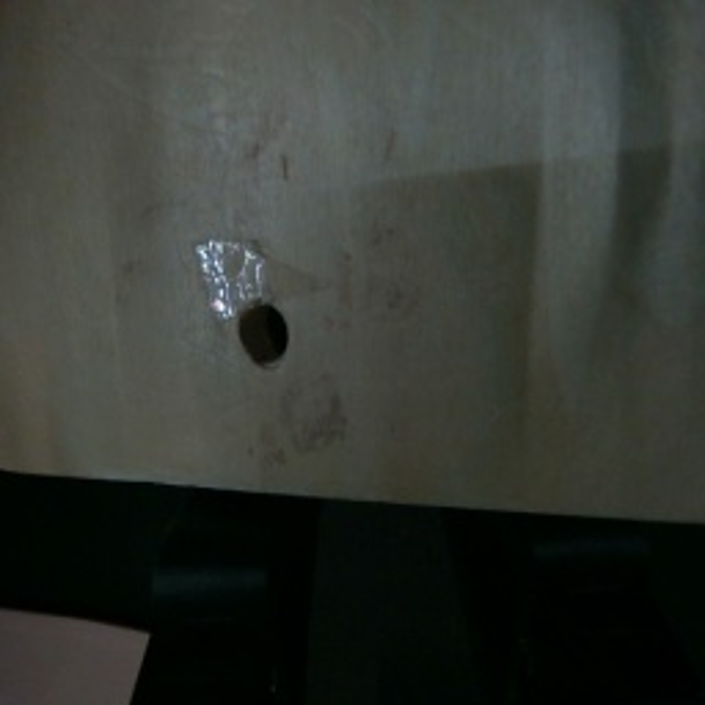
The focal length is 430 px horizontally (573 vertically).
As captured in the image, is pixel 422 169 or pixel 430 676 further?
pixel 430 676

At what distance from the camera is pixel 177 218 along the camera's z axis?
7.3 cm

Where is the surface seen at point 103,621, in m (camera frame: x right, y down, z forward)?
(-0.129, 0.103, 0.221)

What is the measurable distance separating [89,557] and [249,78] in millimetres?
221

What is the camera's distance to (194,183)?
0.233ft

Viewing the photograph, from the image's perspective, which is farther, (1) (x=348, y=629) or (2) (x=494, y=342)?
(1) (x=348, y=629)

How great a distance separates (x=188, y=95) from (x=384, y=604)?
0.172 m

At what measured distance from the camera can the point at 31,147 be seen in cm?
7.8

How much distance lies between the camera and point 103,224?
0.077m

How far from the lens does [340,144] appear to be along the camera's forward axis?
6.4 centimetres

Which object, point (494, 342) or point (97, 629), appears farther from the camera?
point (97, 629)

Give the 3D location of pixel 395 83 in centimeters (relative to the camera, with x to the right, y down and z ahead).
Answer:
(0.6, -2.9, 6.1)

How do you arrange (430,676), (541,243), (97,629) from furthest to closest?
1. (97,629)
2. (430,676)
3. (541,243)

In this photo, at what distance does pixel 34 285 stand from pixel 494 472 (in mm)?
88

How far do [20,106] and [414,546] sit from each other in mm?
167

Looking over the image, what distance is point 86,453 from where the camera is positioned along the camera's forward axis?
8.5cm

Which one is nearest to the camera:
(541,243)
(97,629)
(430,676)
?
(541,243)

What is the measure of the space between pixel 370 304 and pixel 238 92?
0.032 meters

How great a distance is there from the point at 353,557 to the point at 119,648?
0.131 meters

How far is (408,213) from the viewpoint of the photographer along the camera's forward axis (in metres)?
0.063

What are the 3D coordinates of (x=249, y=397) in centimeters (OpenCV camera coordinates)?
(-1.8, 0.6, 7.4)

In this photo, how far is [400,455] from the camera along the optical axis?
6.9 cm

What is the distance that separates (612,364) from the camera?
59 mm
